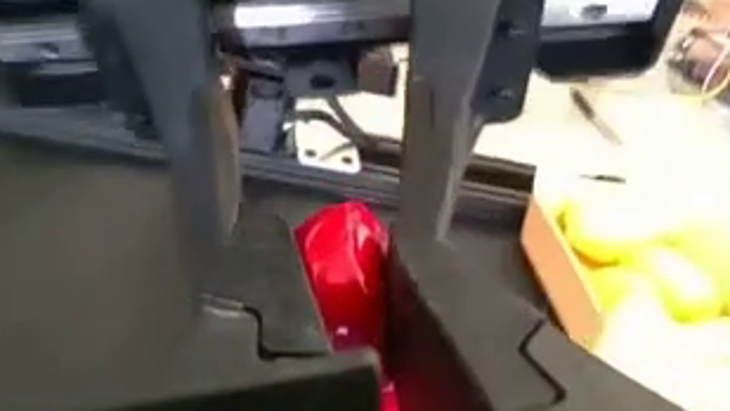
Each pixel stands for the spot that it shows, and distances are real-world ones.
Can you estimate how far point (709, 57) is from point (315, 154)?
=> roughly 3.697 m
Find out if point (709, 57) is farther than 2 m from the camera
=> yes
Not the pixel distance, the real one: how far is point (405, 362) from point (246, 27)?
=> roughly 0.119 m
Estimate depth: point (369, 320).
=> roughly 0.099 m
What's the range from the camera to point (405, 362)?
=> roughly 0.095 m
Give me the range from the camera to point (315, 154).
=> roughly 0.609 m
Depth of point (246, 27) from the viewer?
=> roughly 0.189 m
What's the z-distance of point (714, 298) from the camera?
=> roughly 0.547 m
